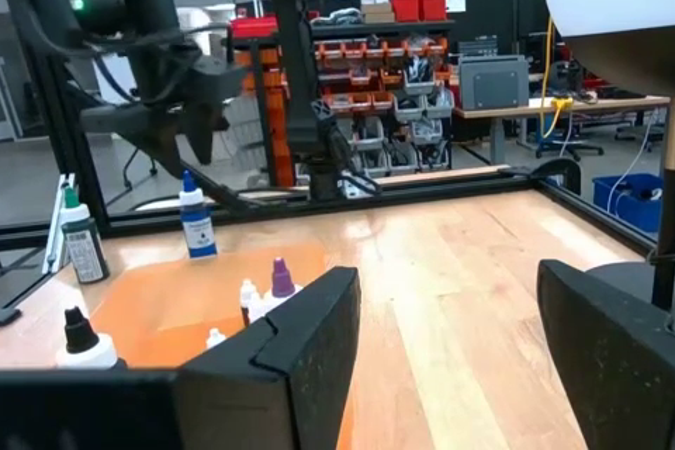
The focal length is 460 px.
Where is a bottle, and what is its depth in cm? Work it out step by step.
Pixel: (78, 225)
Opposite edges: (67, 189), (95, 282)
Apparent span = √((95 − 67)² + (282 − 189)²) = 97 px
Physical span ≈ 11.9 cm
Depth = focal length × physical span / apparent span = 460 × 11.9 / 97 = 56.4 cm
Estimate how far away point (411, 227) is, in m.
0.67
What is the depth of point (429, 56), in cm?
222.0
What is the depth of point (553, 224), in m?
0.65
